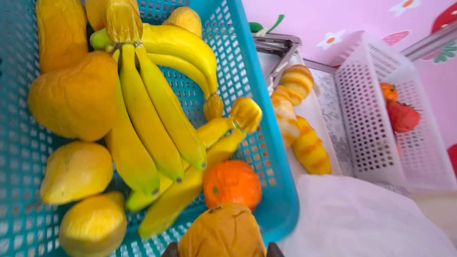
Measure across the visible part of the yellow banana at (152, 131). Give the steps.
True size ≈ 14.1 cm
Endpoints: (121, 58), (173, 180)
Size in the image = √((173 - 121)² + (180 - 58)²) = 133 px
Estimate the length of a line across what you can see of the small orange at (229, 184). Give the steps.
True size ≈ 6.8 cm
Endpoints: (203, 183), (260, 186)
Size in the image = √((260 - 203)² + (186 - 183)²) = 57 px
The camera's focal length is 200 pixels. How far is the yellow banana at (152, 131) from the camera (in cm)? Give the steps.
Depth = focal length · true size / size in the image = 200 · 14.1 / 133 = 21.2 cm
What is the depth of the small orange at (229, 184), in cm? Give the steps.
Depth = focal length · true size / size in the image = 200 · 6.8 / 57 = 23.9 cm
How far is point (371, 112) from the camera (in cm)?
43.9
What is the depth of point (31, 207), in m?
0.164
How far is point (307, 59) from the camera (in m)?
0.540
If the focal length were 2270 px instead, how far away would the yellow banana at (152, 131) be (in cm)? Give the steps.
Depth = focal length · true size / size in the image = 2270 · 14.1 / 133 = 240.7 cm
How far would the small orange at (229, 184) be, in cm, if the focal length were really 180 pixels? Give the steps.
Depth = focal length · true size / size in the image = 180 · 6.8 / 57 = 21.5 cm
